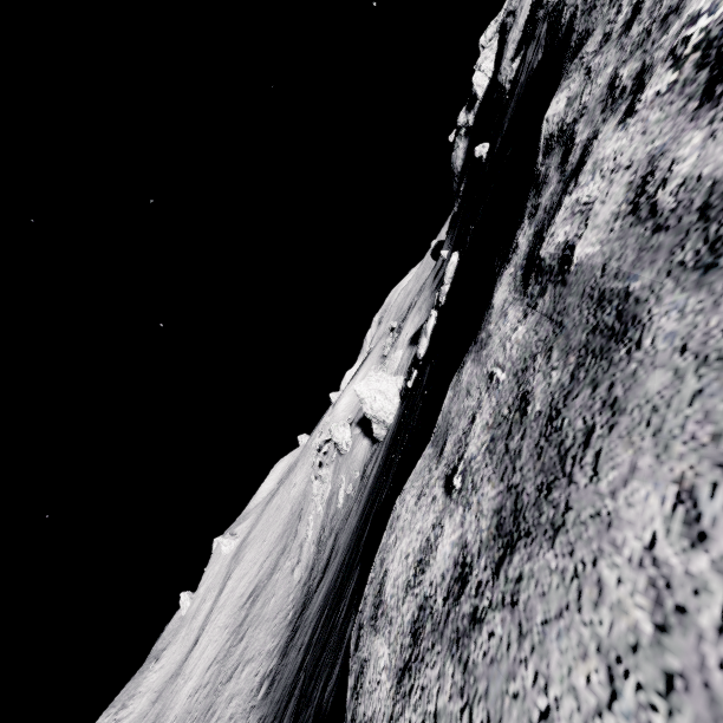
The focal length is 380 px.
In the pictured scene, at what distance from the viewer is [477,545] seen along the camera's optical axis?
5.88 feet

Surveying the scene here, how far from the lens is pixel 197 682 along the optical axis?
117ft

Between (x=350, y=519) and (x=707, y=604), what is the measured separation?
2172 cm

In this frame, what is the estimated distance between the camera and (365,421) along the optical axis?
2692 centimetres

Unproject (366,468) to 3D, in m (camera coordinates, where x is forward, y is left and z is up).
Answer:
(22.53, -0.34, -6.35)

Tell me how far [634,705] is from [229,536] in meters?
76.3

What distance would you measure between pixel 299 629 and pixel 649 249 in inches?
958

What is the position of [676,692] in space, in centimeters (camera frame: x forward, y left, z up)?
(81, -67, -70)

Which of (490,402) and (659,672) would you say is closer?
(659,672)

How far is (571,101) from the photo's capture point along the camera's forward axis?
2843mm

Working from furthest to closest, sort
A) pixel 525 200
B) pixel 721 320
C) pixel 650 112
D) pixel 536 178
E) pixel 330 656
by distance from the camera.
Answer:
pixel 330 656
pixel 525 200
pixel 536 178
pixel 650 112
pixel 721 320

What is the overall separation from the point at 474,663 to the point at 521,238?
271 cm

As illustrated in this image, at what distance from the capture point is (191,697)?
112 ft

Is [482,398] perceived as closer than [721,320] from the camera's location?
No

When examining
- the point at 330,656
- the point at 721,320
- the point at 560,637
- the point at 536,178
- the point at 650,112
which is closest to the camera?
the point at 721,320

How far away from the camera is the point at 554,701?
3.49ft

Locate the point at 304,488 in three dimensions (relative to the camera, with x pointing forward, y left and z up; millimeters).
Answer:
(46990, 7046, -15747)

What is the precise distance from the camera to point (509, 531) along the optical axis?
5.27ft

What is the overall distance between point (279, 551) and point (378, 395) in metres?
28.7

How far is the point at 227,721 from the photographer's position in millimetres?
23921

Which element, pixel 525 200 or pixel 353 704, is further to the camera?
pixel 525 200

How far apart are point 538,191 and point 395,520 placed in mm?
2815

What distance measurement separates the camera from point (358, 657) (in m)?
2.67
